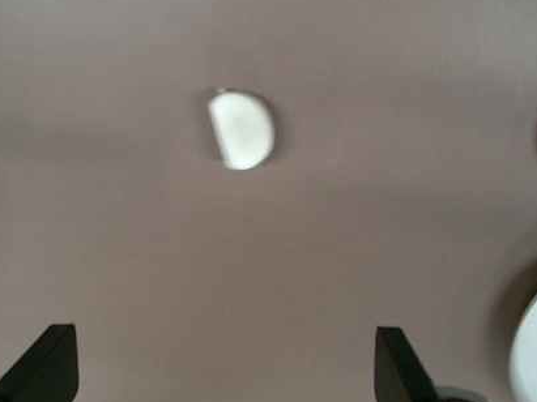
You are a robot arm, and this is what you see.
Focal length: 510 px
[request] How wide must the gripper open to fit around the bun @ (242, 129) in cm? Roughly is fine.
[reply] approx. 5 centimetres
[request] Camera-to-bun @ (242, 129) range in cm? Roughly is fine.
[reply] approx. 40 centimetres
